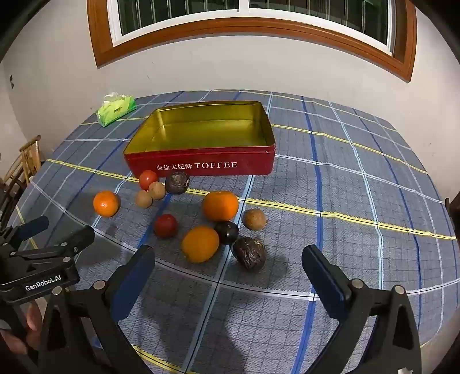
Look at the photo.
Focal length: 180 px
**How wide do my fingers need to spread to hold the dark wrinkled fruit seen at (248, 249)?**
A gripper closing on the dark wrinkled fruit seen at (248, 249) needs an opening of about 3.6cm.

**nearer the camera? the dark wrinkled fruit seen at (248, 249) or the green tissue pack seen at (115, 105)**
The dark wrinkled fruit seen at (248, 249) and the green tissue pack seen at (115, 105) differ in depth, and the closer of them is the dark wrinkled fruit.

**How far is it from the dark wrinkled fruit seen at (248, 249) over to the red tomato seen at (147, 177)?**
The estimated distance from the red tomato seen at (147, 177) to the dark wrinkled fruit seen at (248, 249) is 17.4cm.

